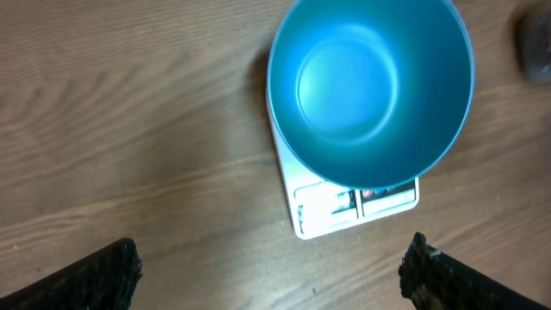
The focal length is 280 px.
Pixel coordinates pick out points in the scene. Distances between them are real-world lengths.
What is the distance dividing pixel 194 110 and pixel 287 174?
0.117m

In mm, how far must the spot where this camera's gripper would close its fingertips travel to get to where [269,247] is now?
236

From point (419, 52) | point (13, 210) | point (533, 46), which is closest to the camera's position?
point (419, 52)

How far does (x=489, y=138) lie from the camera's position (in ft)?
1.146

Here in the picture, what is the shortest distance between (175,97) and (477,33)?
35.6 cm

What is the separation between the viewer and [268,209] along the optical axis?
1.031 feet

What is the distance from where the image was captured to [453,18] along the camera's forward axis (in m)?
0.214

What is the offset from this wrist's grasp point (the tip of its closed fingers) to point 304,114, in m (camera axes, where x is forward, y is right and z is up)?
(0.174, 0.028, 0.073)

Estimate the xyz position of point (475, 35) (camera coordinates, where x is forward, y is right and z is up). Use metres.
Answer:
(0.330, 0.237, 0.143)

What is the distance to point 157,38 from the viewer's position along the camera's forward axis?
0.904ft

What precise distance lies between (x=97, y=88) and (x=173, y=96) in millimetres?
72

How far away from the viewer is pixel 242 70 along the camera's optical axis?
11.51 inches

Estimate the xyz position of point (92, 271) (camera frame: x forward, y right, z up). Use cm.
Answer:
(7.2, -4.8, -3.0)

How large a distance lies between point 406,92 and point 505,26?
18.8 centimetres

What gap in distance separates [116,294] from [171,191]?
0.221 metres

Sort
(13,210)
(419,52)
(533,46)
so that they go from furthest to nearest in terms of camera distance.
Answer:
(533,46) → (13,210) → (419,52)

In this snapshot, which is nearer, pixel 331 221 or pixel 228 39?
pixel 228 39

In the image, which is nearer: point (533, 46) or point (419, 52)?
point (419, 52)

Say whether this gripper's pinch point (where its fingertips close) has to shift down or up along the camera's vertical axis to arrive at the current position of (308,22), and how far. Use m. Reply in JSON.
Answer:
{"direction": "up", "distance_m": 0.143}

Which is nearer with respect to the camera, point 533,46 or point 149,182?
point 149,182

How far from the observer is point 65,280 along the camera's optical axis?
0.212 feet

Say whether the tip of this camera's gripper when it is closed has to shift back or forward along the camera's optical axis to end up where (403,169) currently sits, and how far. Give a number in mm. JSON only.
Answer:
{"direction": "forward", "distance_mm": 141}

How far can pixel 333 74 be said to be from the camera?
0.269 m

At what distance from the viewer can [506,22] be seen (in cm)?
33.4

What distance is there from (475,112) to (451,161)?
0.220ft

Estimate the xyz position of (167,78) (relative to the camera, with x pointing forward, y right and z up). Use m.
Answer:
(0.282, -0.110, 0.078)

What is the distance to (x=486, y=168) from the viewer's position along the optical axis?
1.161 ft
